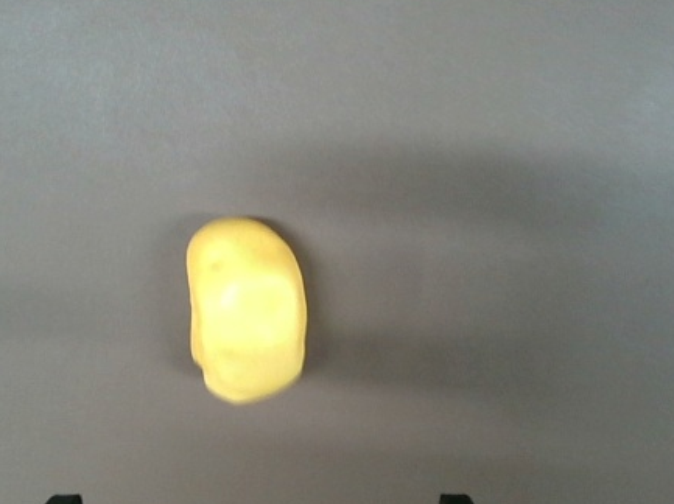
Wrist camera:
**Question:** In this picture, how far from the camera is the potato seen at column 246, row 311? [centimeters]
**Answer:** 26.1 cm.

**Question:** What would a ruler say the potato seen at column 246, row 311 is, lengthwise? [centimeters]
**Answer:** 8.5 cm.

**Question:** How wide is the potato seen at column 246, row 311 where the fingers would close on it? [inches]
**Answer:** 2.1 in.

